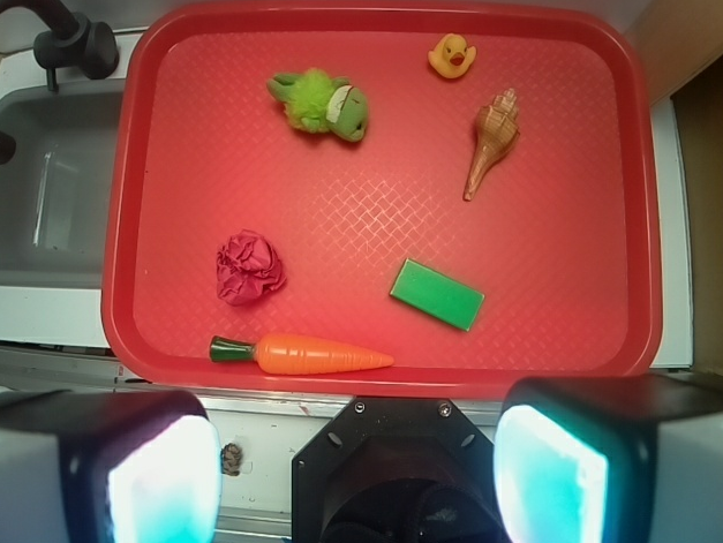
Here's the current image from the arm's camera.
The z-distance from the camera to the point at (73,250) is 12 inches.
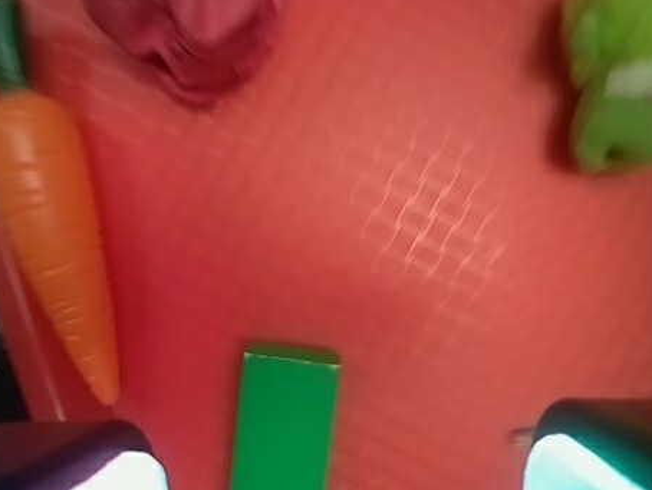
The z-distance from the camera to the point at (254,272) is 6 inches.
